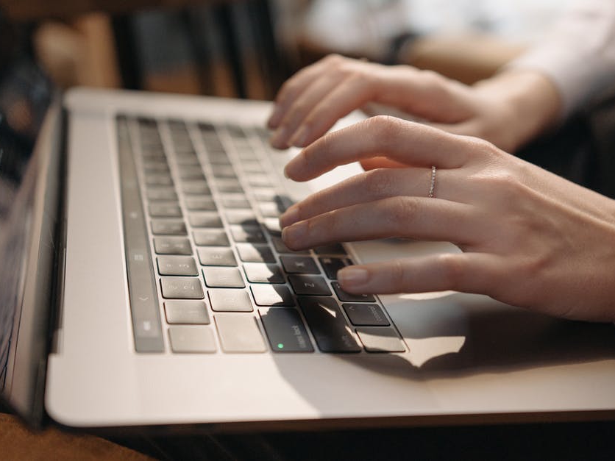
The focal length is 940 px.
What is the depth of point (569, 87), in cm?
72.9
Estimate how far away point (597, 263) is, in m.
0.45
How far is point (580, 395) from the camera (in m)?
0.41
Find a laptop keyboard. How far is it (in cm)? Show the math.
Location: (228, 251)
Edge pixels: (117, 131), (400, 351)
Size in pixels = √((400 − 117)² + (351 − 131)²) = 358 px
Physical size ≈ 18.5 cm
Distance from the camera = focal length × physical size ÷ size in pixels = 940 × 18.5 ÷ 358 = 48.6 cm
